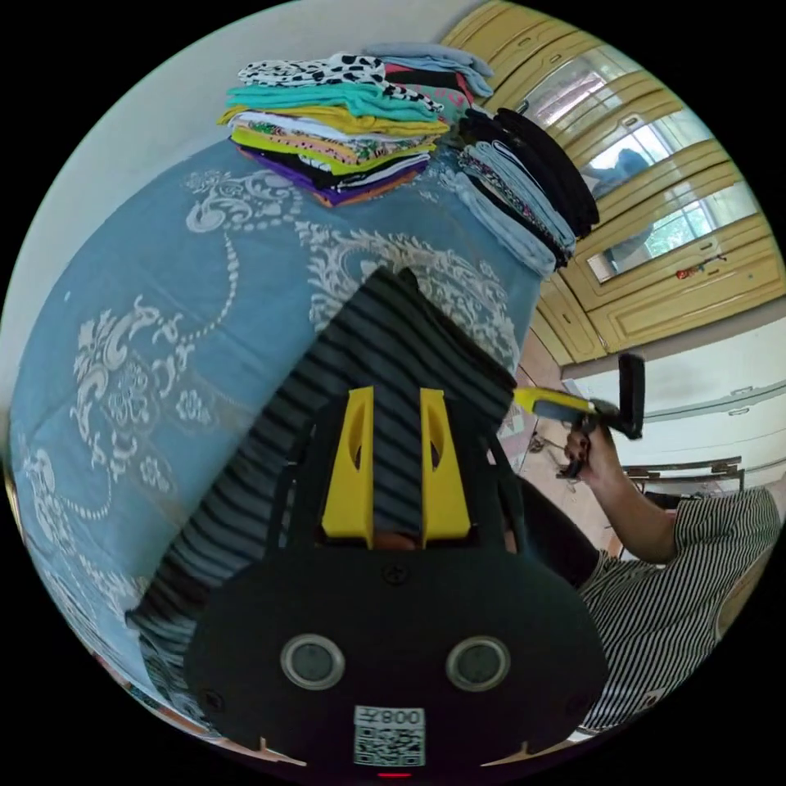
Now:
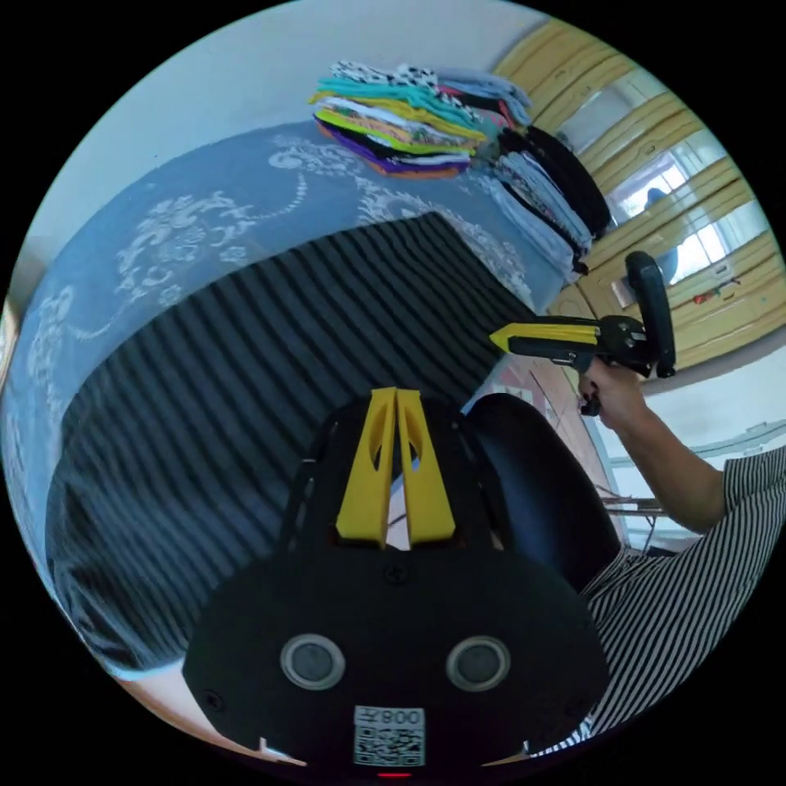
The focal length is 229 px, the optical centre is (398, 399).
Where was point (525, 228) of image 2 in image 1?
[500, 234]
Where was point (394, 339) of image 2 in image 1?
[390, 477]
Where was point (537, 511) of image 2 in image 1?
hidden
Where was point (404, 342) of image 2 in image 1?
[400, 476]
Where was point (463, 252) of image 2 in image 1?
[443, 325]
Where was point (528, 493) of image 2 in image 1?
hidden
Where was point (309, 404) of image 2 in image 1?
hidden
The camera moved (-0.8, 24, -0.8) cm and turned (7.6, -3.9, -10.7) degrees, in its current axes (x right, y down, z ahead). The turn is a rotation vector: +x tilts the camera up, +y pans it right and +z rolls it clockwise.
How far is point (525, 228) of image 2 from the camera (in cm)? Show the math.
Match in image 1: (500, 234)
Lens distortion: too large to triangulate
Depth by eye ≈ 60.5 cm
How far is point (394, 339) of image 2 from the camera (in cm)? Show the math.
Match in image 1: (390, 477)
Lens distortion: small
With the camera's turn undone = (390, 477) rotated by (-7.6, 3.9, 10.7) degrees = (387, 511)
Shift in y = 511 - 339 = 172 px
Pixels from centre = 511 - 399 = 112 px
Depth = (focal length · move down - pixels from centre · move ahead) / shift = (229 · 24 - 112 · (-0.8)) / 172 = (5496 - (-89.6)) / 172 = 5585.6 / 172 = 32.5 cm
